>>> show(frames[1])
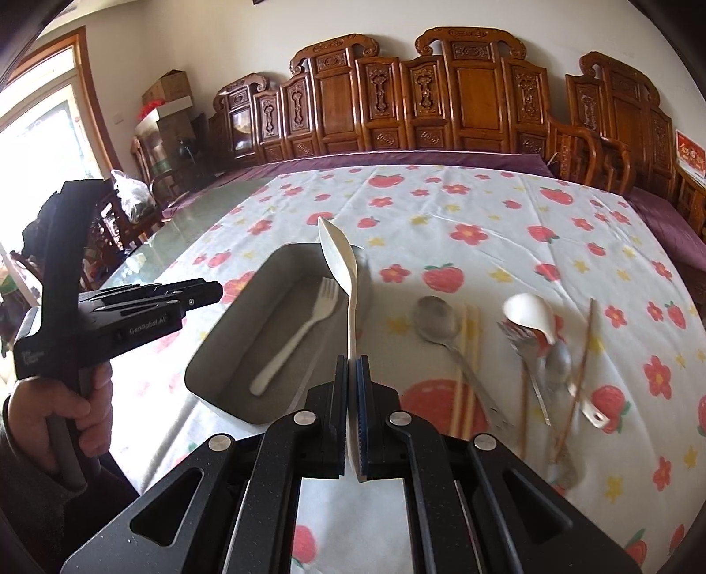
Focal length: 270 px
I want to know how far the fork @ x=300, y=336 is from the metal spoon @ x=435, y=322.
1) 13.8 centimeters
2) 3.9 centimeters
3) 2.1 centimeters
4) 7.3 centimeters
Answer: 1
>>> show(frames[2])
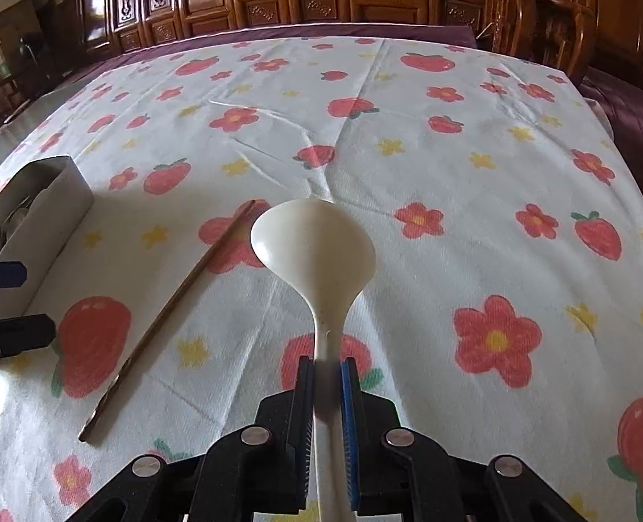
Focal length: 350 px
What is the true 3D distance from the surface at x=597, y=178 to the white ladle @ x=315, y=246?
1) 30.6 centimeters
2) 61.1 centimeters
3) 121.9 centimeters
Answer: 1
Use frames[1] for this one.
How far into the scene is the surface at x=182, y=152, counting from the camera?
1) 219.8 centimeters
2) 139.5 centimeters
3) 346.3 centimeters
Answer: 2
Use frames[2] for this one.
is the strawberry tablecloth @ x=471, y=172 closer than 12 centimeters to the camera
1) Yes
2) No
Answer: 2
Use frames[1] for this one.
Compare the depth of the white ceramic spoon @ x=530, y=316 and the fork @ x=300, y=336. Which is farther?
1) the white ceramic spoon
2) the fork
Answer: 2
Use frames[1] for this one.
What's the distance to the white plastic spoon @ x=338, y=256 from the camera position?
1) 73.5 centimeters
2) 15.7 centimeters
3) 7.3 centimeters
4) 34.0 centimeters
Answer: 2
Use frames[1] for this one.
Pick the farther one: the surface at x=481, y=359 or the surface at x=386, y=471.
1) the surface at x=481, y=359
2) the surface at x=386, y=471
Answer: 1
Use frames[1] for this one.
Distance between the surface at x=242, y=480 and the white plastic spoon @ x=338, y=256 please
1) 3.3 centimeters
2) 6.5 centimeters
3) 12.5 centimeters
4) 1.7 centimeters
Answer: 3
